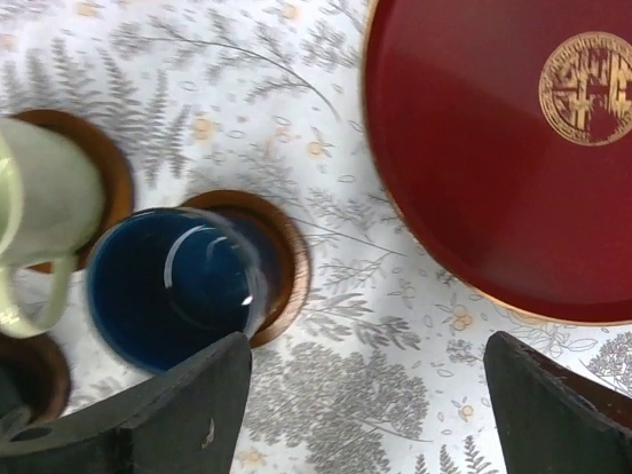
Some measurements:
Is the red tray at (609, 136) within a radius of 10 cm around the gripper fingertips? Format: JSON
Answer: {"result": false}
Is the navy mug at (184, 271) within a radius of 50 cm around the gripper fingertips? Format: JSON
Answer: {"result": true}
